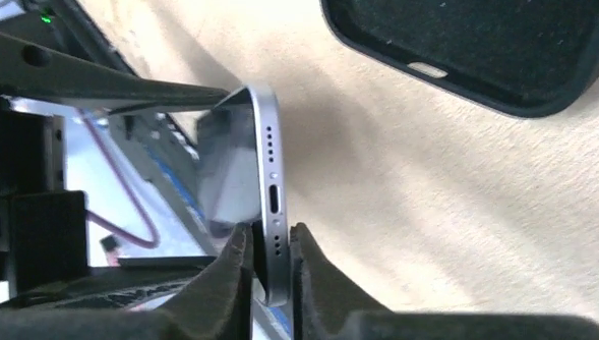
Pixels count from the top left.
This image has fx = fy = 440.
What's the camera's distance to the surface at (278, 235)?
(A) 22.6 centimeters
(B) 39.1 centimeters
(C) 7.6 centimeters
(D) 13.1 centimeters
D
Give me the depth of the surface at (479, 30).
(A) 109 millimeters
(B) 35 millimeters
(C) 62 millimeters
A
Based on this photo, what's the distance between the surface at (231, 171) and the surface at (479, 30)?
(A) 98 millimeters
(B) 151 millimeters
A
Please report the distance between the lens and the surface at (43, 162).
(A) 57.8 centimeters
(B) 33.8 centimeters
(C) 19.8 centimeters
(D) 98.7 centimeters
C
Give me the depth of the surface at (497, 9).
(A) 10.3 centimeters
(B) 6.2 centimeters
A
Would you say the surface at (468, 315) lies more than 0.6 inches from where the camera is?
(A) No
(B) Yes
B
